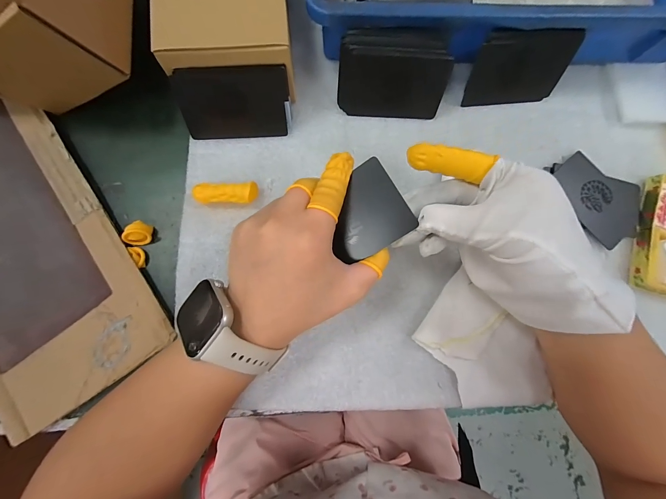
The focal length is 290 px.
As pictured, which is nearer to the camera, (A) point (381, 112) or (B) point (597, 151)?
(A) point (381, 112)

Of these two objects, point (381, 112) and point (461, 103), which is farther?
point (461, 103)

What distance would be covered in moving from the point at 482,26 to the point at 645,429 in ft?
1.061

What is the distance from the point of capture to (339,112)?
27.8cm

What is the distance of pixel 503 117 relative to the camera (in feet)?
0.949

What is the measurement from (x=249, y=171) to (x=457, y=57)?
208mm

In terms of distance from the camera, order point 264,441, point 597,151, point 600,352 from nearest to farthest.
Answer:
point 600,352
point 597,151
point 264,441

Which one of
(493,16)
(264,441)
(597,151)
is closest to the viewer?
(493,16)

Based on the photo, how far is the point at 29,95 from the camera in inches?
9.47

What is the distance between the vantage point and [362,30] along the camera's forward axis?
0.234 m

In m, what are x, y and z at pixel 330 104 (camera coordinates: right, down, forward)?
(-0.002, -0.139, 0.279)

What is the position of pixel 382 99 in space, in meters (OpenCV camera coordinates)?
(0.043, -0.128, 0.250)

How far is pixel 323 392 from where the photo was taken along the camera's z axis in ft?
0.784

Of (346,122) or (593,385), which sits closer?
(593,385)

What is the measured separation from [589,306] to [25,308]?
396mm

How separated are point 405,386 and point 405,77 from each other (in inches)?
10.04

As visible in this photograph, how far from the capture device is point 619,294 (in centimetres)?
17.4

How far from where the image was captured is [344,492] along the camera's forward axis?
250 millimetres

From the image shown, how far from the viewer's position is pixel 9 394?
22.0cm

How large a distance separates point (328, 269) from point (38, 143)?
0.900 feet

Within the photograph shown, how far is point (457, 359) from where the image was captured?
0.247 meters

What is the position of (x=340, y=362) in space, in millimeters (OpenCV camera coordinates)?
(6, 94, 244)

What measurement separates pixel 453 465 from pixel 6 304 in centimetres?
51.4
